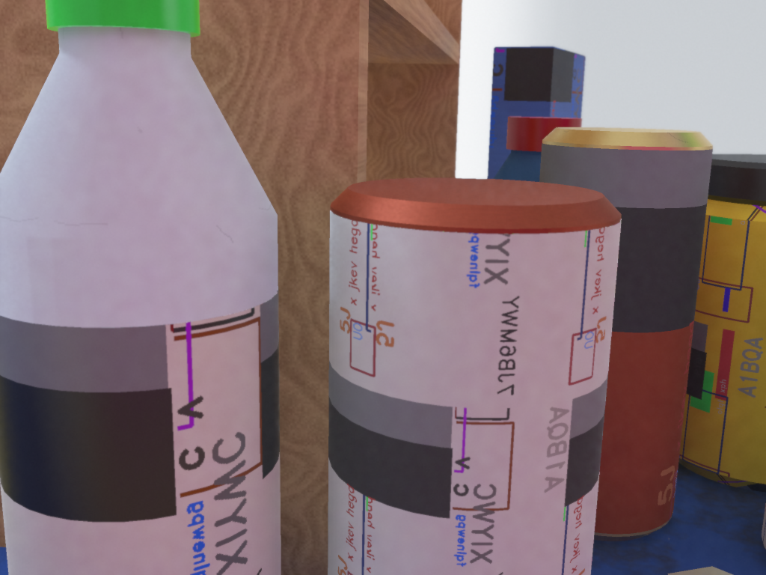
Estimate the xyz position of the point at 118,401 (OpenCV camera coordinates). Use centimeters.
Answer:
(-5.0, 2.1, 15.3)

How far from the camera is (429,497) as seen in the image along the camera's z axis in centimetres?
17.0

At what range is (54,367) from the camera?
15.2 cm

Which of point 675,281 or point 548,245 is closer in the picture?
point 548,245

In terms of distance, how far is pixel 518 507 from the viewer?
16.9 cm

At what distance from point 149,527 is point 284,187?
98 mm

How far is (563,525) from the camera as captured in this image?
17.6 centimetres

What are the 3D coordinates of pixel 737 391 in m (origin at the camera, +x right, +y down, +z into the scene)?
(0.131, 0.038, 0.299)

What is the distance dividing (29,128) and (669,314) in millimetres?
188

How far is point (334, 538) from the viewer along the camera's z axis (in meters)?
0.19

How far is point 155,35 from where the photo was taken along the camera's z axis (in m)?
0.16

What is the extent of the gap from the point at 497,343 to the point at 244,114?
0.331 feet

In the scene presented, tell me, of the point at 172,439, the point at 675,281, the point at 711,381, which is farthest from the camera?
the point at 711,381

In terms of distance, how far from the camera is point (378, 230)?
0.16 metres

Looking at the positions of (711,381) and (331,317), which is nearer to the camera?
(331,317)

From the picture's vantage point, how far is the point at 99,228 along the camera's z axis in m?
0.15

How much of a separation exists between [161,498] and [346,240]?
0.06 m

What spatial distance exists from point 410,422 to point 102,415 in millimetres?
61

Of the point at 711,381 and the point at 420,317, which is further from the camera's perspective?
the point at 711,381

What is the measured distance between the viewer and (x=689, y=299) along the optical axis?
0.840 feet

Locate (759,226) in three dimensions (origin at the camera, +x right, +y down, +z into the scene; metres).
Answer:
(0.132, -0.021, 0.285)

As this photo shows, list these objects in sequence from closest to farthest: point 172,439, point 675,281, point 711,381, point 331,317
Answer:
point 172,439 → point 331,317 → point 675,281 → point 711,381

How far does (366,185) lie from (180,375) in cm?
6.4
